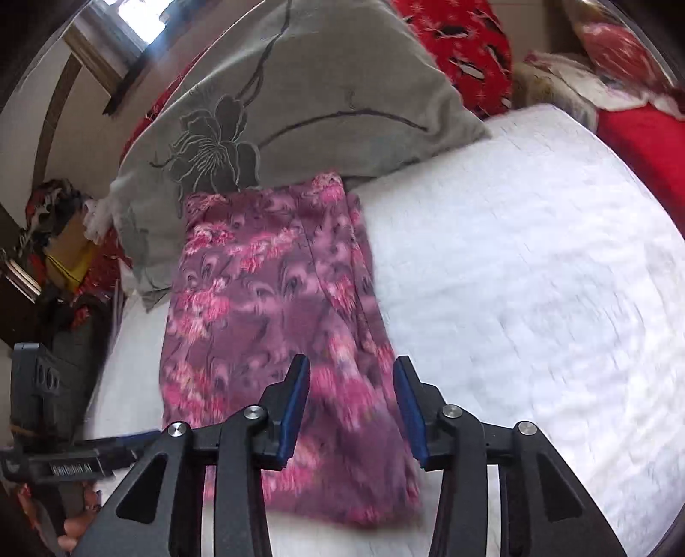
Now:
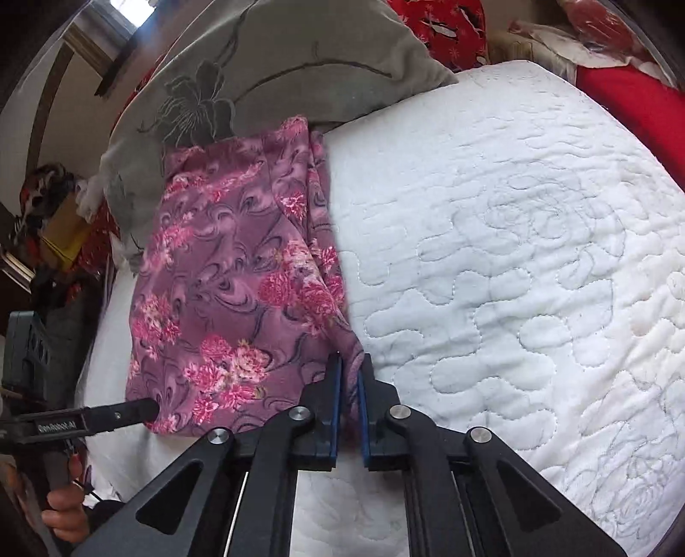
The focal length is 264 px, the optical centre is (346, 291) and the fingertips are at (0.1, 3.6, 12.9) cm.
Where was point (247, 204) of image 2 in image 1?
[291, 286]
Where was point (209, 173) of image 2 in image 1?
[235, 228]
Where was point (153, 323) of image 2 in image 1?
[193, 395]
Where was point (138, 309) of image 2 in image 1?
[170, 376]
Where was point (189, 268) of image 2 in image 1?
[232, 350]
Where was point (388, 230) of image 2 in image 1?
[440, 330]
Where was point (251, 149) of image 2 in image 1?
[283, 208]
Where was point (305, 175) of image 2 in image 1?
[349, 256]
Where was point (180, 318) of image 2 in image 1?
[225, 397]
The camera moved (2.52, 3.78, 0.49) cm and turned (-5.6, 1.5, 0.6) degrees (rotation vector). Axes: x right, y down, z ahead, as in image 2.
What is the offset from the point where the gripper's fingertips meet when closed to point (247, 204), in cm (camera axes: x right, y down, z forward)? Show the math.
Same point in image 1: (291, 286)
Lens distortion: too large to triangulate
Depth by eye ≈ 18.5 cm
Right of the camera ≈ -7.6 cm
Down from the camera ≈ -6.8 cm
Offset = (right, down, depth) − fingertips = (-7.6, -6.8, 18.5) − (0.1, 3.6, 12.9) = (-7.7, -10.4, 5.6) cm
Is that point where the fingertips would close? no
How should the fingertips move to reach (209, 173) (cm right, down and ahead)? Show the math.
Same point in image 1: (235, 228)
Lens distortion: too large to triangulate
Depth by eye ≈ 24.1 cm
Right of the camera ≈ -15.0 cm
Down from the camera ≈ -13.0 cm
Offset = (right, down, depth) − fingertips = (-15.0, -13.0, 24.1) − (0.1, 3.6, 12.9) = (-15.1, -16.6, 11.2) cm
Is that point where the fingertips would close? no
